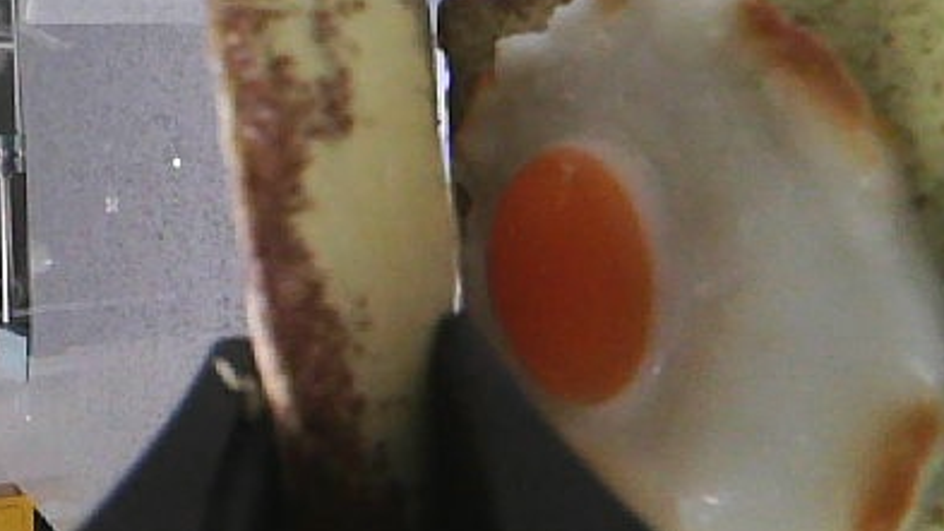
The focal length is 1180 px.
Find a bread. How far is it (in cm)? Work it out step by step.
Position in the image: (320, 15)
Endpoints: (248, 287), (453, 261)
Span in the image = √((453 - 248)² + (287 - 261)²) = 207 px
True span ≈ 1.8 cm
Depth = focal length × true span / span in the image = 1180 × 1.8 / 207 = 10.3 cm
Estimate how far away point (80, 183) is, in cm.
67.7
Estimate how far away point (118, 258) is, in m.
0.59
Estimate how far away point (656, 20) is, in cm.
16.4
